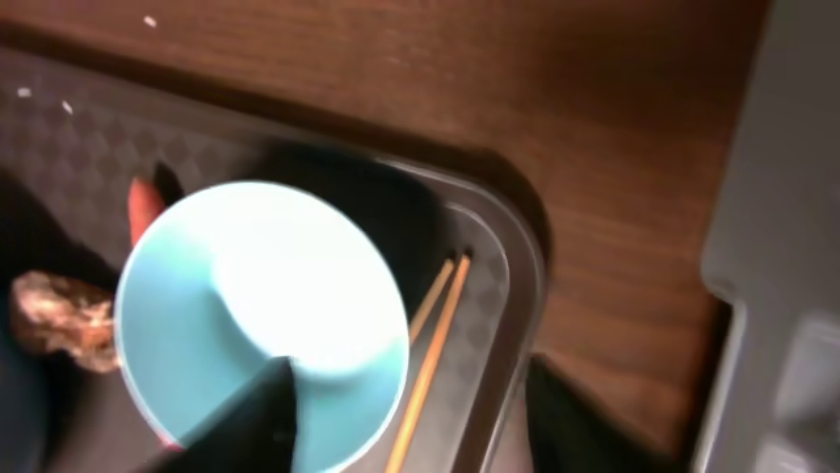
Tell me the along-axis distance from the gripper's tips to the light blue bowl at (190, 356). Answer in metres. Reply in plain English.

Moving straight along its axis, the tool tip reaches the level of the light blue bowl at (190, 356) after 0.072 m.

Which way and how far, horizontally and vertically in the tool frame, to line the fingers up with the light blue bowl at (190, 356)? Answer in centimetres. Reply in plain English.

To line the gripper up with the light blue bowl at (190, 356) in its own frame, it should move 9.8 cm left and 5.3 cm down.

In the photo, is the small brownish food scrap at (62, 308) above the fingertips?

Yes.

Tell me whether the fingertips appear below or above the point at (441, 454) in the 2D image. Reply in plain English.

In the 2D image, the fingertips are above the point at (441, 454).

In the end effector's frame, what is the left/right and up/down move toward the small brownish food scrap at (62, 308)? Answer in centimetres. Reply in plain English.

Aligning the claw with the small brownish food scrap at (62, 308) in the end effector's frame takes 17.1 cm left and 4.5 cm down.

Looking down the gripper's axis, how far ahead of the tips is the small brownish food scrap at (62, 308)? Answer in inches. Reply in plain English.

In the gripper's forward direction, the gap from the tips to the small brownish food scrap at (62, 308) measures 3.8 in.

